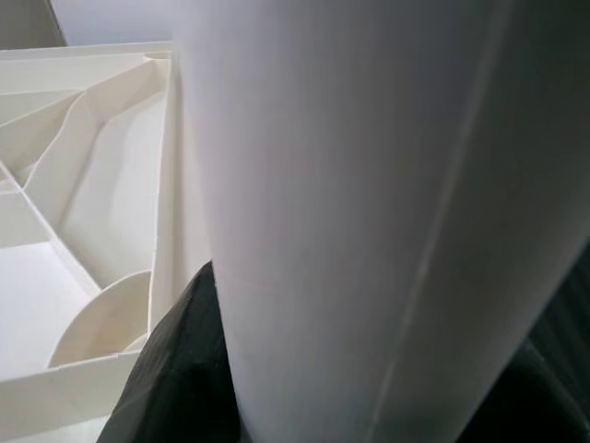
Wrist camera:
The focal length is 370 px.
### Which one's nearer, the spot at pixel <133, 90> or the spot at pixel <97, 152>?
The spot at pixel <97, 152> is nearer.

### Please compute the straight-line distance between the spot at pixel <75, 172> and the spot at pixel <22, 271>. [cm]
10.0 centimeters or so.

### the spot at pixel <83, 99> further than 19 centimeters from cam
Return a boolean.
True

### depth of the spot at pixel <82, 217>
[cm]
Close to 20.5 centimeters.

